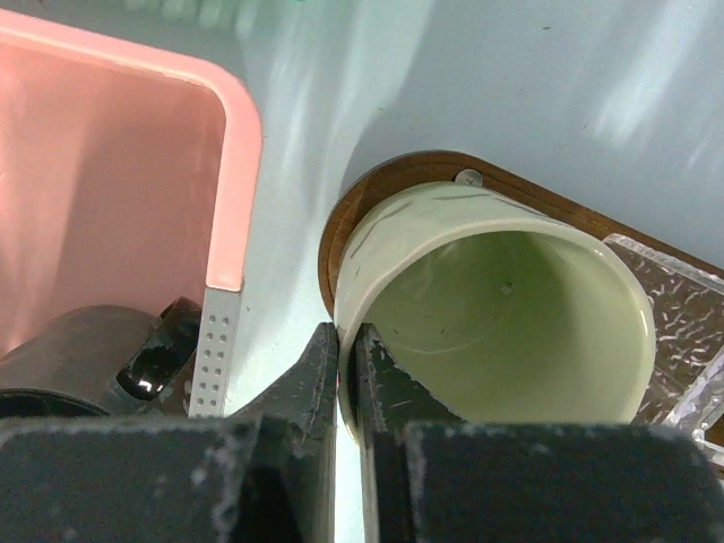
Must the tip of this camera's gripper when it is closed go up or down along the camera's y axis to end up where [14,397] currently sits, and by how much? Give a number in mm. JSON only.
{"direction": "down", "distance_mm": 24}

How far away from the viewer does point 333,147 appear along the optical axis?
22.2 cm

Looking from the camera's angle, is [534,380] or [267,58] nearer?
[534,380]

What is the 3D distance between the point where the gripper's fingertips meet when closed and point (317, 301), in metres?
0.099

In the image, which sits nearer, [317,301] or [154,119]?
[154,119]

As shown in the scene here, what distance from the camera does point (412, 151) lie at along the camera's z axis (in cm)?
22.6

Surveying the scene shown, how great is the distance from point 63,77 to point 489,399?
0.220 meters

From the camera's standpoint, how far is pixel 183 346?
17.4 cm

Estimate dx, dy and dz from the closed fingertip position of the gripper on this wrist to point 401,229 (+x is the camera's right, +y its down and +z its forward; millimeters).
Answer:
(17, -31, 7)

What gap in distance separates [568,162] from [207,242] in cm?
17.6

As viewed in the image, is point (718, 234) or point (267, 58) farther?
point (718, 234)

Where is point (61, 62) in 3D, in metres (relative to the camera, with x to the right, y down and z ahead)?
(-0.126, -0.088, 0.199)

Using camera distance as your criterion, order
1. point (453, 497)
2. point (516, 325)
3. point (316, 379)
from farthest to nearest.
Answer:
point (516, 325) > point (316, 379) > point (453, 497)

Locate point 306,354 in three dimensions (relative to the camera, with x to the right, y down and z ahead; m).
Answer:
(-0.013, 0.019, 0.112)

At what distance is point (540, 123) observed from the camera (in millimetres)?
226

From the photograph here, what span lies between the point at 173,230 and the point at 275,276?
2.08 inches

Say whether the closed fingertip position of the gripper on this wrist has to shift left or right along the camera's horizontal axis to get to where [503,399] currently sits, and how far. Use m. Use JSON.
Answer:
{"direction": "right", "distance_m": 0.058}

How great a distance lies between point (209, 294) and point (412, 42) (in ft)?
0.458

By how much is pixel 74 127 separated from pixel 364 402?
197mm

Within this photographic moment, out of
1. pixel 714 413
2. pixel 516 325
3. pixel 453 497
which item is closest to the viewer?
pixel 453 497

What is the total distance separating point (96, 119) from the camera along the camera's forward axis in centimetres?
20.8

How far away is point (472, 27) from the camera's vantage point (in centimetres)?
21.1

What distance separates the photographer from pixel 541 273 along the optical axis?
19.7 cm

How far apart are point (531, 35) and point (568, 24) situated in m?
0.017

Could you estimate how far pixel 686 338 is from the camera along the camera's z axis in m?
0.234

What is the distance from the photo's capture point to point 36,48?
0.645 feet

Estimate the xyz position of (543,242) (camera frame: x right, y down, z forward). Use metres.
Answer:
(0.068, -0.011, 0.184)
